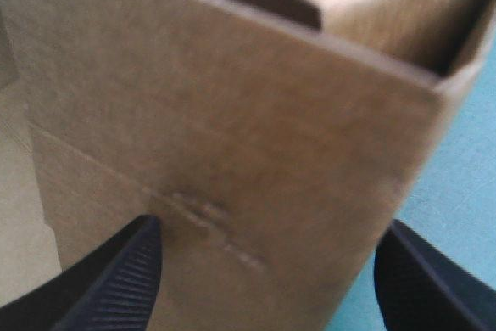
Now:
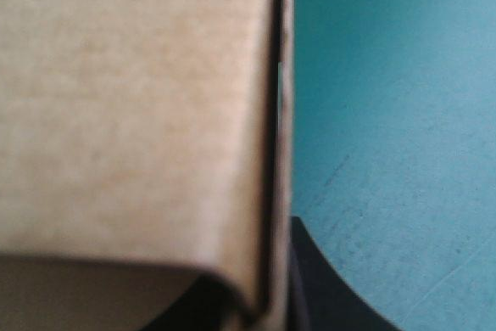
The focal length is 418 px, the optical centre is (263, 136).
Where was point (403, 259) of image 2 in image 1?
[474, 148]
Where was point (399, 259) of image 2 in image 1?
[471, 148]
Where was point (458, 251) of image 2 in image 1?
out of view
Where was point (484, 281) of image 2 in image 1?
out of view
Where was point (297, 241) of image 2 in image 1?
on the gripper
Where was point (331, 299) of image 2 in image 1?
on the gripper
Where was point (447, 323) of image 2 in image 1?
out of view
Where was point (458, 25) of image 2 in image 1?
out of view
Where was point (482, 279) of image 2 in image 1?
out of view
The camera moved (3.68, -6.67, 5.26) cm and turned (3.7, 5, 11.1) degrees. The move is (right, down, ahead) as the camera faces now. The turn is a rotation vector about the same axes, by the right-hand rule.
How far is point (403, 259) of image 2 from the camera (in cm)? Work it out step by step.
In image 1: (474, 148)
Lens distortion: small
Corrected for the turn = (474, 148) rotated by (-3.7, -5, -11.1) degrees = (431, 138)
Parallax in y = 138 - 259 = -121 px
Pixels from centre = 138 - 136 = 2 px
Depth = (focal length * move down - pixels from centre * move ahead) / parallax = (418 * (-6.67) - 2 * 5.26) / (-121) = (-2788.06 - 10.52) / (-121) = -2798.58 / (-121) = 23.1 cm
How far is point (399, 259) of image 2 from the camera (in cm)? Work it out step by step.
In image 1: (471, 148)
Lens distortion: small
Corrected for the turn = (471, 148) rotated by (-3.7, -5, -11.1) degrees = (429, 139)
Parallax in y = 139 - 259 = -120 px
Pixels from centre = 139 - 136 = 3 px
Depth = (focal length * move down - pixels from centre * move ahead) / parallax = (418 * (-6.67) - 3 * 5.26) / (-120) = (-2788.06 - 15.78) / (-120) = -2803.84 / (-120) = 23.4 cm
